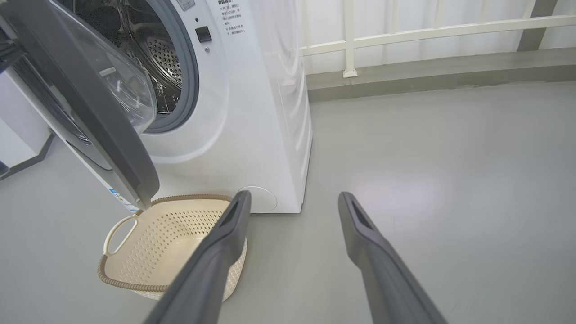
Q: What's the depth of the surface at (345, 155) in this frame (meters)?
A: 0.752
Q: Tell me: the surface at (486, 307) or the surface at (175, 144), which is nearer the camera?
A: surface at (486, 307)
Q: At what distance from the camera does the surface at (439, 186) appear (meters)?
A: 0.572
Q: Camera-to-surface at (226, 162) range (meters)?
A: 0.490
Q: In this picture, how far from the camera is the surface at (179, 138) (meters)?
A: 0.490
